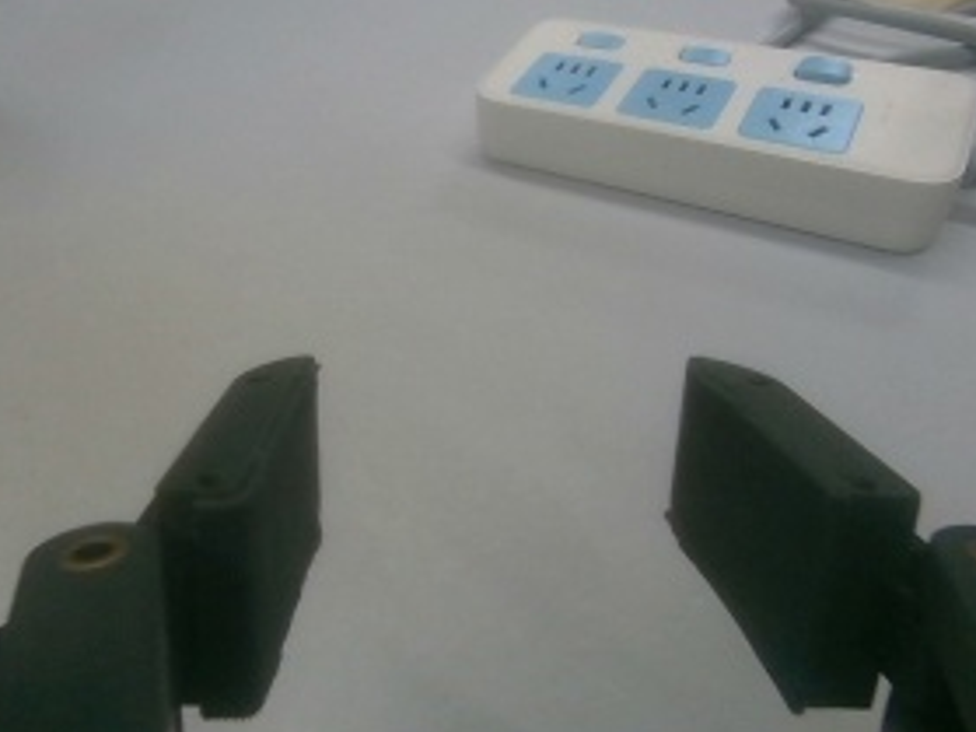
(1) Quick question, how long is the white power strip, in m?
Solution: 0.161
